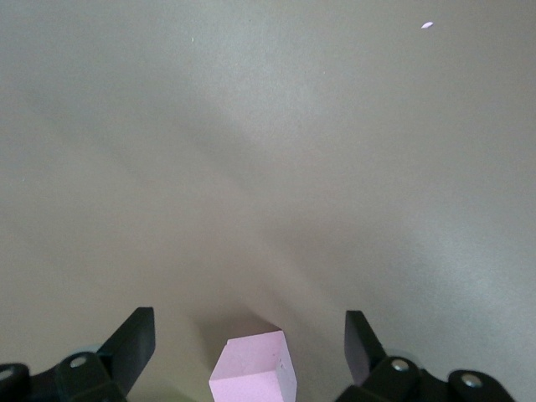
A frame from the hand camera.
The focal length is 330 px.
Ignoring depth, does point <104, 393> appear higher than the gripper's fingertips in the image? No.
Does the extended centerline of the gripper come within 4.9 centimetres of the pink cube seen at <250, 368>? No
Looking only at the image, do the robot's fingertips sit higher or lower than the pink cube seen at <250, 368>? In the image, the robot's fingertips appear higher than the pink cube seen at <250, 368>.
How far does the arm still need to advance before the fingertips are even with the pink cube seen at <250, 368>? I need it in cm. Something like 10.9 centimetres.
